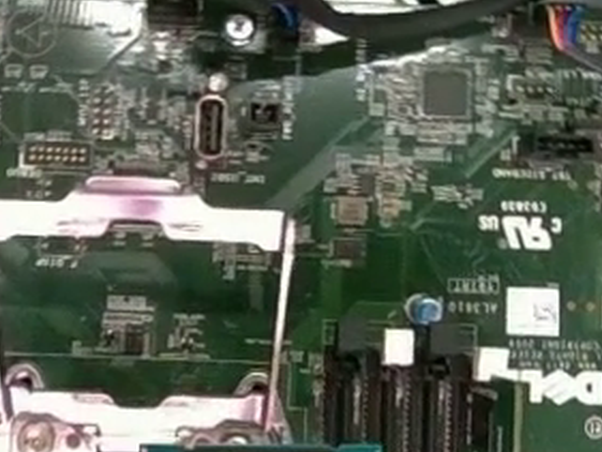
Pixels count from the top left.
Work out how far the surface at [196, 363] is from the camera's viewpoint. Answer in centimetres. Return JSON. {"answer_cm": 20.1}
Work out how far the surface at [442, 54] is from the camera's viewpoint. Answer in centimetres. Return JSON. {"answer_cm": 21.5}
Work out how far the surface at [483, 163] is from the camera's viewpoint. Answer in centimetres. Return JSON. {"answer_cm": 21.4}
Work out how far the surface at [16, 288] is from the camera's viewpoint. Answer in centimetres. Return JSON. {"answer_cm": 19.7}
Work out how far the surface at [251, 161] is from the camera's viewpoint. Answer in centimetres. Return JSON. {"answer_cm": 20.7}
